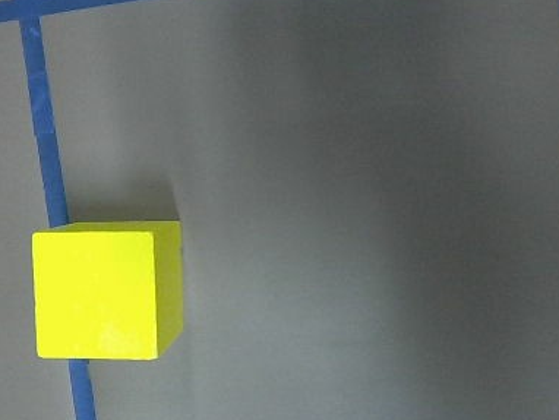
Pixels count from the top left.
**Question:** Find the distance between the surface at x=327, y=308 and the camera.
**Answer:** 307 mm.

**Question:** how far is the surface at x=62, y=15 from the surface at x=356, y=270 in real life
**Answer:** 177 mm.

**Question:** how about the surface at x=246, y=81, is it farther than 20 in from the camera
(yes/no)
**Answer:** No.

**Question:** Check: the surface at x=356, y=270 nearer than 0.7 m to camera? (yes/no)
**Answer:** Yes.

